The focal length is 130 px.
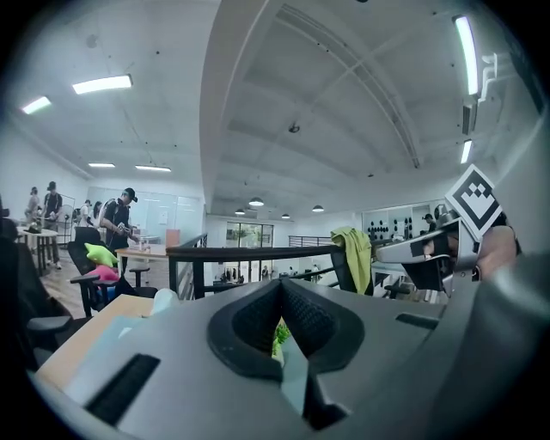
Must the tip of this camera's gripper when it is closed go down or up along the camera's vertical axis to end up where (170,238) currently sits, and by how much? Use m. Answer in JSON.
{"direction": "down", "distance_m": 0.328}

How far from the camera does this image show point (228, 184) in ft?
17.902

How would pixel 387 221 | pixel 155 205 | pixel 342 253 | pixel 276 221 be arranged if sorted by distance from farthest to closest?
pixel 276 221 → pixel 387 221 → pixel 155 205 → pixel 342 253

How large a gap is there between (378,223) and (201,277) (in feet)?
23.622

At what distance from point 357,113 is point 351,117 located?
6.18 inches

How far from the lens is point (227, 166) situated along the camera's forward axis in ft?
13.969

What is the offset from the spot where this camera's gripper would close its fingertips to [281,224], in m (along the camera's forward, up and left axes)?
(7.815, -0.393, -0.262)

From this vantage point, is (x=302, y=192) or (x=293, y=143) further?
(x=302, y=192)

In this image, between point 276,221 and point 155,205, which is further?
point 276,221

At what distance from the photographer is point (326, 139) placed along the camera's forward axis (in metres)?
3.012

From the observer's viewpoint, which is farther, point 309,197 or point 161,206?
point 309,197

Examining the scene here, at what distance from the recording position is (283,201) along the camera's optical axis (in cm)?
743.4

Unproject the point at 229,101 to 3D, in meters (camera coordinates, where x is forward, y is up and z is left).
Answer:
(1.949, 2.258, 0.935)

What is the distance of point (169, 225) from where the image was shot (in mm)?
3668

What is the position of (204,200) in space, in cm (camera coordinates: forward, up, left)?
(443.2, 62.4, 270.3)

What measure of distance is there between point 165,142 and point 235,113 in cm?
244.6

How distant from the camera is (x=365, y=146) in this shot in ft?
9.956

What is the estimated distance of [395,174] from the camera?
13.278 feet

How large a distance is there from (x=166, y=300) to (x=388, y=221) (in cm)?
753.2

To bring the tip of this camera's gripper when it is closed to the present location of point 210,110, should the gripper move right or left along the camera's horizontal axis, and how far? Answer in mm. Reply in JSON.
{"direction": "left", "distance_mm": 605}

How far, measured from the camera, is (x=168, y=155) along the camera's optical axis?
3317 millimetres

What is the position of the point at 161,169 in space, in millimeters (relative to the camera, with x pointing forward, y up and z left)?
(2910, 1390, 3366)

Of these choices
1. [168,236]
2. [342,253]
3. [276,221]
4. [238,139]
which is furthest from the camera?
[276,221]

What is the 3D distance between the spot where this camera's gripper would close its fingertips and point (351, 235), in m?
1.150

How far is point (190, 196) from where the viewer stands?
4211mm

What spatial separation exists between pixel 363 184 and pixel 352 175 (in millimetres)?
747

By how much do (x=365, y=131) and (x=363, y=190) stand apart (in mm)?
3210
